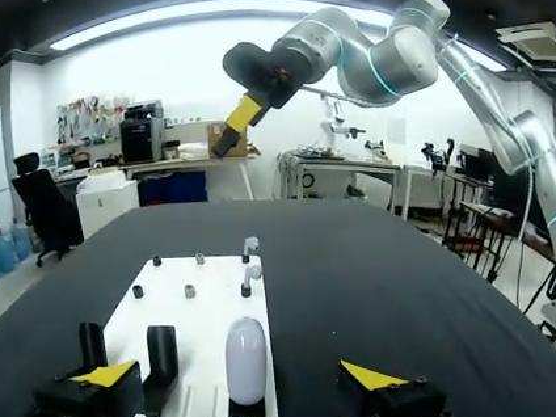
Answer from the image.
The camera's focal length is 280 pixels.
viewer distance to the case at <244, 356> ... 0.13 m
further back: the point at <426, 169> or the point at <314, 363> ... the point at <426, 169>
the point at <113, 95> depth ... 2.78 m
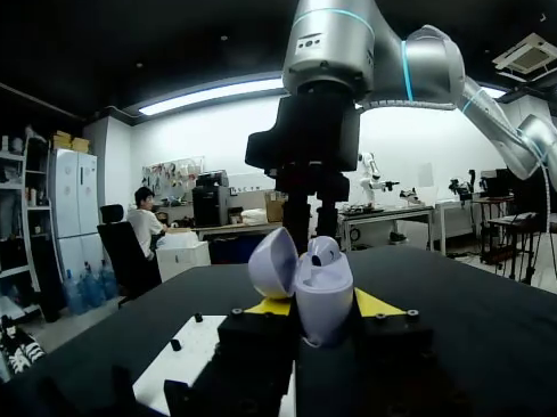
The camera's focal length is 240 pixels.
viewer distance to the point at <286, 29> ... 2.55 m
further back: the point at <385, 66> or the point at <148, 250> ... the point at <148, 250>
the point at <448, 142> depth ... 2.83 m
